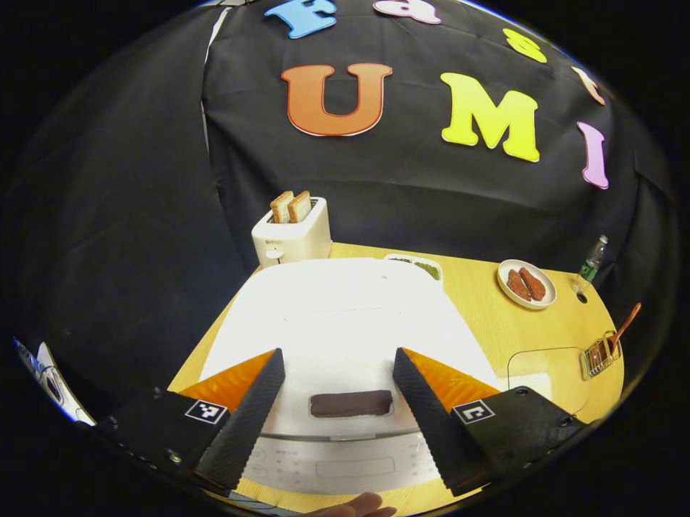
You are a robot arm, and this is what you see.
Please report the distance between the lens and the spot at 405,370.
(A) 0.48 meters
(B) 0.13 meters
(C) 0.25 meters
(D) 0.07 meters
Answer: B
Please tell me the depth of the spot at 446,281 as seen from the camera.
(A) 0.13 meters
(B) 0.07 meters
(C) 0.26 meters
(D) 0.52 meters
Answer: D
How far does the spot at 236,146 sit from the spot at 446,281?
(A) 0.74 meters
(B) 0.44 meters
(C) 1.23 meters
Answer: A
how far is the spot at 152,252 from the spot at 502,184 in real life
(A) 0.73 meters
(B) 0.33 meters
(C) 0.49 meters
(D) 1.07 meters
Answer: D
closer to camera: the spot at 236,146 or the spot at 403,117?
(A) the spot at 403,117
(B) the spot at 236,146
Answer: A
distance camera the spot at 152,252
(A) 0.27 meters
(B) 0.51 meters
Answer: B
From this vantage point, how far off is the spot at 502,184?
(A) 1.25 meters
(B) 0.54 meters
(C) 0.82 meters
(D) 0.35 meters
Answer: B
